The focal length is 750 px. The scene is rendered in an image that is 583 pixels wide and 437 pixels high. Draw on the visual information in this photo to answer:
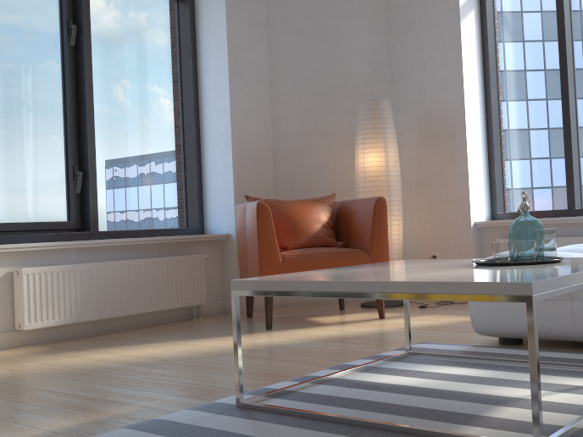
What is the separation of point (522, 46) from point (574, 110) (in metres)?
0.69

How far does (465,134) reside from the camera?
5.62 metres

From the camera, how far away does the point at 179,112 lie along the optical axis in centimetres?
589

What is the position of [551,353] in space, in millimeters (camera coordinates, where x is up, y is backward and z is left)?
(-590, -3230, -1133)

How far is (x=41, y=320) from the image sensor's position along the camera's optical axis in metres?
4.49

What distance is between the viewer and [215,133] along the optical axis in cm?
576

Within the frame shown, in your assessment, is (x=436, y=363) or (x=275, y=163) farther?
(x=275, y=163)

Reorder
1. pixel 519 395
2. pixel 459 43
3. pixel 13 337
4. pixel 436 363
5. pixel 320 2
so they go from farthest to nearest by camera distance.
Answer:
pixel 320 2 > pixel 459 43 > pixel 13 337 > pixel 436 363 > pixel 519 395

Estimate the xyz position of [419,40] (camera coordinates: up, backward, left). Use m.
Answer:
(1.41, -5.88, -1.01)

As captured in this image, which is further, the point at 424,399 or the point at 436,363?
the point at 436,363

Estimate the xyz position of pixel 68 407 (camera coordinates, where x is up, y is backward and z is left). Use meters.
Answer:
(-0.69, -2.79, 0.81)

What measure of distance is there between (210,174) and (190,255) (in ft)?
2.44

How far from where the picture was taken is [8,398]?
3.03m

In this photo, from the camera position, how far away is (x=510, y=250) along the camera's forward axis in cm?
261

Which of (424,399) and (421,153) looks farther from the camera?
(421,153)

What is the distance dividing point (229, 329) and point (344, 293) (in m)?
2.57

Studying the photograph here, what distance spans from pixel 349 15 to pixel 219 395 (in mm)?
4016

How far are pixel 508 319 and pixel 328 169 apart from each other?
278 centimetres

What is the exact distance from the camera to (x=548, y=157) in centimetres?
567

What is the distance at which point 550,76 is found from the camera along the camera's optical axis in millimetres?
5649

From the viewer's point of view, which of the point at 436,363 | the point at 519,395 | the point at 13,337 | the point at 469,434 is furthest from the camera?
the point at 13,337

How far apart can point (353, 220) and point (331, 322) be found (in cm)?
71

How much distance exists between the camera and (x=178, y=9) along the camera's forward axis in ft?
19.5
